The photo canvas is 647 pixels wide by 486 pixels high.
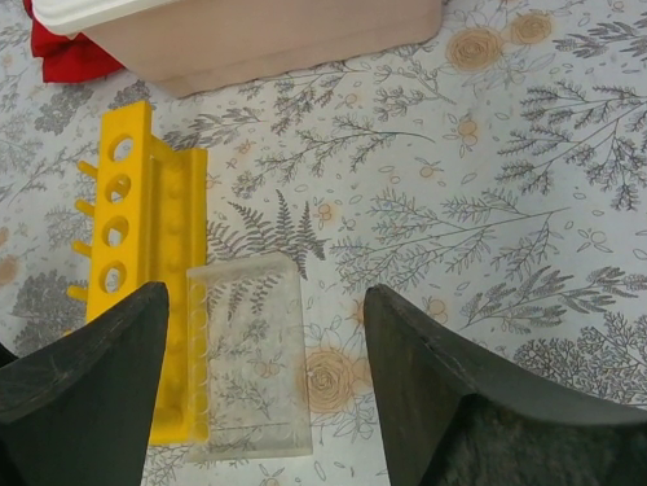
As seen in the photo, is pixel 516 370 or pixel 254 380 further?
pixel 254 380

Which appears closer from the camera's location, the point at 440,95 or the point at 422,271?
the point at 422,271

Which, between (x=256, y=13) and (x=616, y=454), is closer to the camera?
(x=616, y=454)

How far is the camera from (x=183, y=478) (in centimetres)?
39.3

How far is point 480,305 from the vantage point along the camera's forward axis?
0.370 m

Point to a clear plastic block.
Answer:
(247, 359)

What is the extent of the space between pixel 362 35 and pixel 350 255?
0.165m

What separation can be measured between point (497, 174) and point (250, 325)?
0.204 m

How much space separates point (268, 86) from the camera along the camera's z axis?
475 millimetres

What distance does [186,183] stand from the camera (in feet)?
1.483

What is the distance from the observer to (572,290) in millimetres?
356

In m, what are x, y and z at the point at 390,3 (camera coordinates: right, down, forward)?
(0.045, -0.164, 0.384)

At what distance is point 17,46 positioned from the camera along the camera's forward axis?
608 mm

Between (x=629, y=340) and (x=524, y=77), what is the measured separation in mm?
189

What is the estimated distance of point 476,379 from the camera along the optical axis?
3.34 inches

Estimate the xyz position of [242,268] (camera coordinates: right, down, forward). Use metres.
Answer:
(-0.063, 0.020, 0.427)

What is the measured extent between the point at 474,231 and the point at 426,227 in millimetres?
32

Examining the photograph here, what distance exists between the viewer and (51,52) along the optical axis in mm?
538
